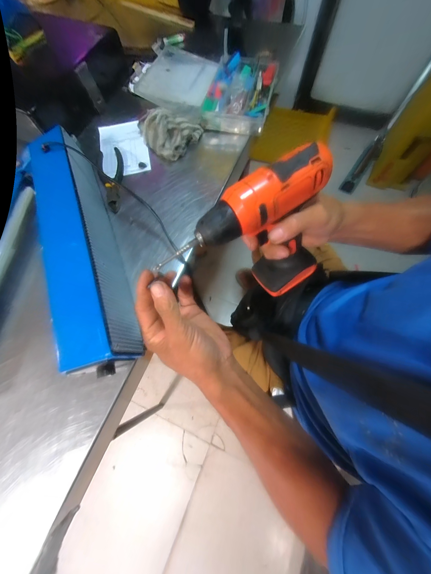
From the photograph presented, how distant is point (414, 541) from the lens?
14.7cm

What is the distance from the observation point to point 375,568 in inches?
6.36

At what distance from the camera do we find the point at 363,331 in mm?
267

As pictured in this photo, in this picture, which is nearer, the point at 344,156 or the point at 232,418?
the point at 232,418

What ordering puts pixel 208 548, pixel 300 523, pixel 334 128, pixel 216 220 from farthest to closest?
pixel 334 128 → pixel 208 548 → pixel 300 523 → pixel 216 220

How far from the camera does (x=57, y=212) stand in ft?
0.948

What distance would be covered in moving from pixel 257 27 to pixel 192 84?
331mm

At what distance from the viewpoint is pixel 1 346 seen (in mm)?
295

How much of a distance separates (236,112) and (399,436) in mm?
520

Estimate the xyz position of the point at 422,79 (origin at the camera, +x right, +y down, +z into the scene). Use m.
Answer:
(1.114, -1.118, 1.110)

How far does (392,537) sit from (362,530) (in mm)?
30

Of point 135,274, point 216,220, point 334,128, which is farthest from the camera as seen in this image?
point 334,128

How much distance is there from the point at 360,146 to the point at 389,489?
6.636 ft

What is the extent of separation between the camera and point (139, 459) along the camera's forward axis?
34.54 inches

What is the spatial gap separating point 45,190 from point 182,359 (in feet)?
1.080

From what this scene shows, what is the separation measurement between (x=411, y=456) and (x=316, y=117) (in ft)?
6.072

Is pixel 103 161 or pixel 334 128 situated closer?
pixel 103 161

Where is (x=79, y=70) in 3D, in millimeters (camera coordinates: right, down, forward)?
(-261, -418, 396)

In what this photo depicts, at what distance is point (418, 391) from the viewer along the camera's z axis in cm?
16.0

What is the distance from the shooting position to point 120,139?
429mm

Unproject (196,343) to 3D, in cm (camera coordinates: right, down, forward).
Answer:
(-1.9, 5.7, 20.9)

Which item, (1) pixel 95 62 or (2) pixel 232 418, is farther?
(1) pixel 95 62

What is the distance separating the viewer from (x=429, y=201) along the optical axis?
295 millimetres
